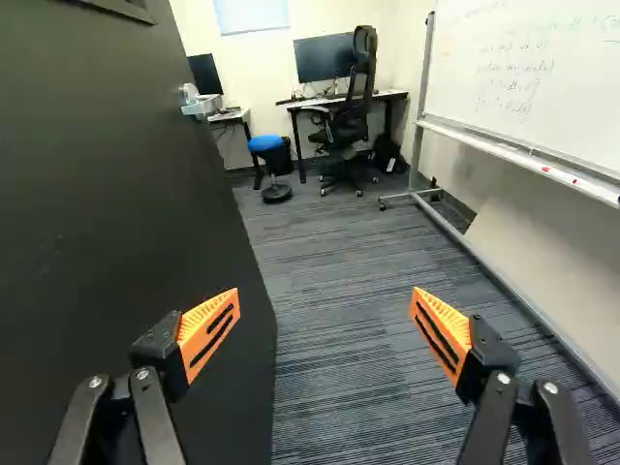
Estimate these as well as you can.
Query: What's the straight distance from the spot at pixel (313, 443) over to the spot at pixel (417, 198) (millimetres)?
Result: Roughly 1744 millimetres.
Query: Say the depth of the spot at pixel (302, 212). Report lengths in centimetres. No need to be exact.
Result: 215 centimetres, roughly.
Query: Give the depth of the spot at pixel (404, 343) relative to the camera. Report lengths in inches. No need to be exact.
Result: Estimated at 42 inches.
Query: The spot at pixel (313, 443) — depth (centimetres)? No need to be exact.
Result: Close to 81 centimetres.
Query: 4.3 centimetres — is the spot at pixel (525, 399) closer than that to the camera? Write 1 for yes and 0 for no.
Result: 0
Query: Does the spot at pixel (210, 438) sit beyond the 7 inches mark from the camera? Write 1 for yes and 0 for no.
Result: 1
